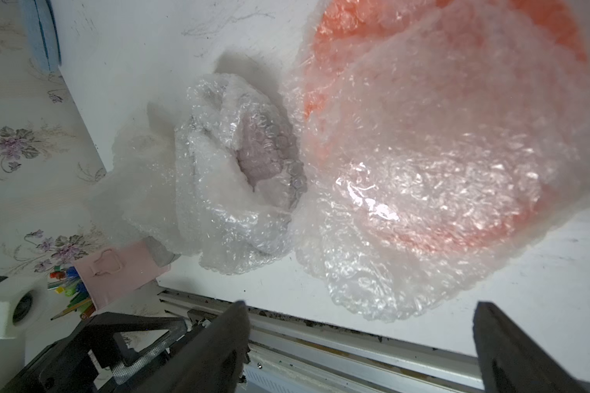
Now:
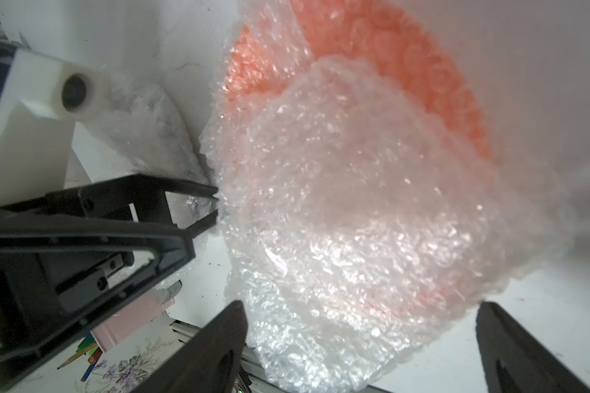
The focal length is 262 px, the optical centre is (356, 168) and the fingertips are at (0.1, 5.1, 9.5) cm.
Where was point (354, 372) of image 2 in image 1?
[418, 297]
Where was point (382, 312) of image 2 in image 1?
[456, 240]
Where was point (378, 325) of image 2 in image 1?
[446, 255]
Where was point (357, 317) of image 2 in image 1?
[426, 246]
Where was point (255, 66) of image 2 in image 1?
[360, 10]
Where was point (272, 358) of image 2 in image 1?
[340, 282]
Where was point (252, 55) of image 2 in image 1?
out of view
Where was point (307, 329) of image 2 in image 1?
[378, 256]
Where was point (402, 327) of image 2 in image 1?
[475, 254]
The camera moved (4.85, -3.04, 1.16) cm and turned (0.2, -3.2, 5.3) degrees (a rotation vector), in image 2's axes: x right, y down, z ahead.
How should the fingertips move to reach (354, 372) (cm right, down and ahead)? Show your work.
Same point in image 1: (418, 297)
Lens distortion: small
Without the rotation = (418, 297) rotated by (-0.2, 3.2, -5.3) degrees = (446, 293)
Disparity in x = 446 - 354 = 92 px
Pixels from centre = 446 - 356 = 90 px
Depth = (focal length * move right - pixels from centre * move ahead) / disparity = (262 * 4.85 - 90 * 1.16) / 92 = (1270.7 - 104.4) / 92 = 1166.3 / 92 = 12.7 cm
Right of the camera ~ -0.1 cm
Down from the camera ~ 9.2 cm
Offset = (right, down, depth) - fingertips = (-0.1, 9.2, 12.7) - (0.1, 5.1, 9.5) = (-0.2, 4.1, 3.2) cm
Is that point where the fingertips would close? no
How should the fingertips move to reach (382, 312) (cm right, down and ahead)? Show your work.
Same point in image 1: (456, 240)
Lens distortion: small
Without the rotation = (456, 240) rotated by (-0.2, 3.2, -5.3) degrees = (480, 232)
Disparity in x = 480 - 382 = 98 px
Pixels from centre = 480 - 356 = 124 px
Depth = (focal length * move right - pixels from centre * move ahead) / disparity = (262 * 4.85 - 124 * 1.16) / 98 = (1270.7 - 143.84) / 98 = 1126.86 / 98 = 11.5 cm
Right of the camera ~ 1.1 cm
Down from the camera ~ 5.9 cm
Offset = (right, down, depth) - fingertips = (1.1, 5.9, 11.5) - (0.1, 5.1, 9.5) = (1.0, 0.8, 2.0) cm
Is that point where the fingertips would close? maybe
